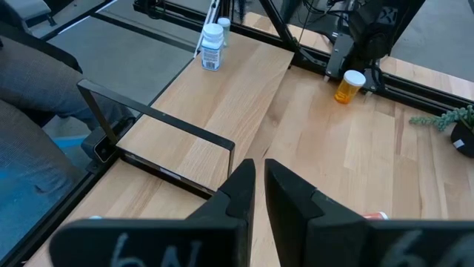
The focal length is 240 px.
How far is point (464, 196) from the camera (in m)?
0.44
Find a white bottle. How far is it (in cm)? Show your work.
Pixel: (212, 30)
Edge pixels: (209, 70), (214, 23)
Size in the image = √((214 − 209)² + (70 − 23)²) = 47 px
Physical size ≈ 9.4 cm
Distance = focal length × physical size ÷ size in the image = 240 × 9.4 ÷ 47 = 48.0 cm
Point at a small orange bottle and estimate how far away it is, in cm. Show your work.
Pixel: (352, 81)
Edge pixels: (342, 102), (357, 72)
Size in the image = √((357 − 342)² + (102 − 72)²) = 34 px
Physical size ≈ 7.3 cm
Distance = focal length × physical size ÷ size in the image = 240 × 7.3 ÷ 34 = 51.5 cm
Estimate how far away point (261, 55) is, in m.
0.57
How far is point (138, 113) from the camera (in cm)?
44.5
